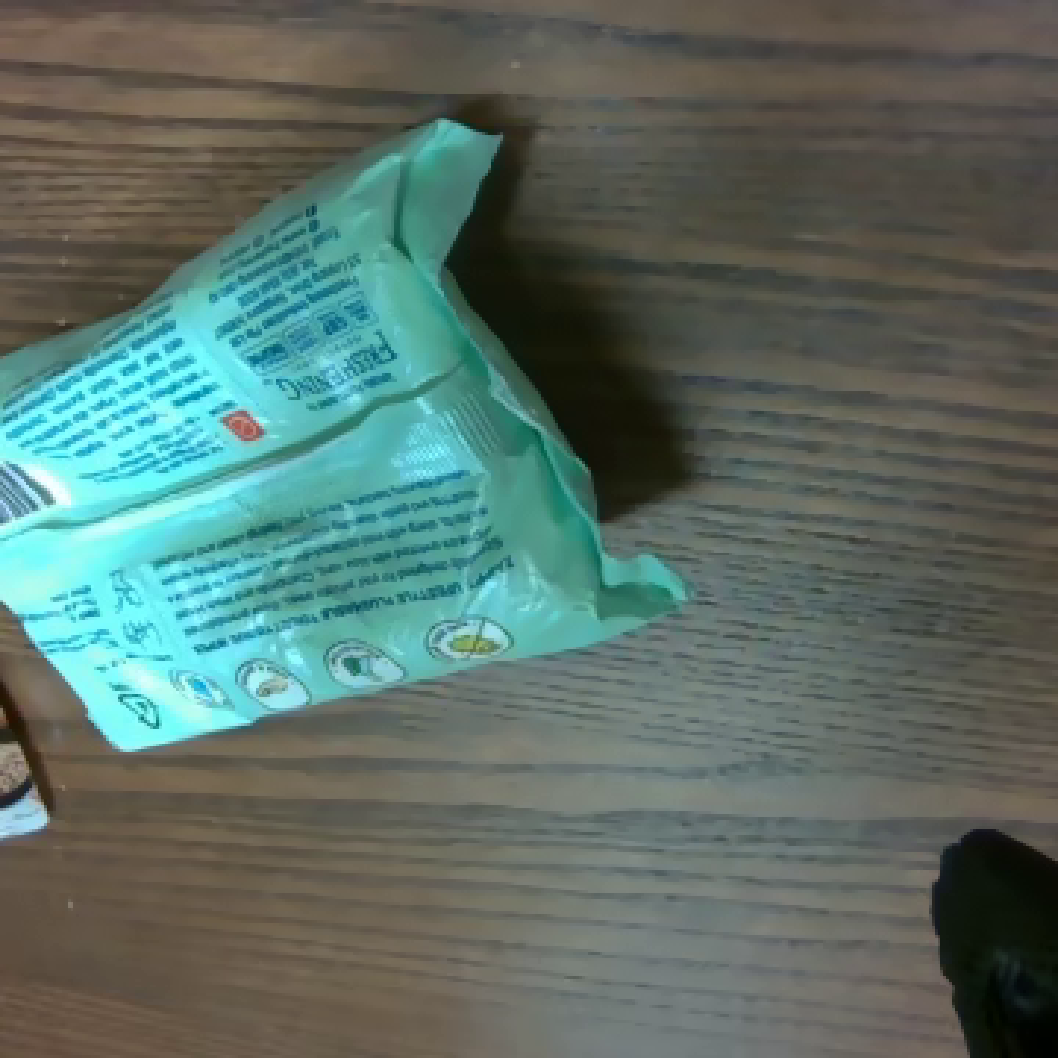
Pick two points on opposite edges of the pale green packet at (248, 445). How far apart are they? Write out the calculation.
True size ≈ 6.7 cm
Edge pixels: (178, 275), (350, 691)
Apparent size = √((350 − 178)² + (691 − 275)²) = 450 px
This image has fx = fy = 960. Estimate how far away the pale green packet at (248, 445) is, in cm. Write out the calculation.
Distance from the camera = focal length × true size ÷ apparent size = 960 × 6.7 ÷ 450 = 14.3 cm
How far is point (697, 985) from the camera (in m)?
0.21
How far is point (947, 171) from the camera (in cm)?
12.1
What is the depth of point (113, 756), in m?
0.21
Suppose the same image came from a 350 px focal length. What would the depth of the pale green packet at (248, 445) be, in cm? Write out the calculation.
Distance from the camera = focal length × true size ÷ apparent size = 350 × 6.7 ÷ 450 = 5.2 cm
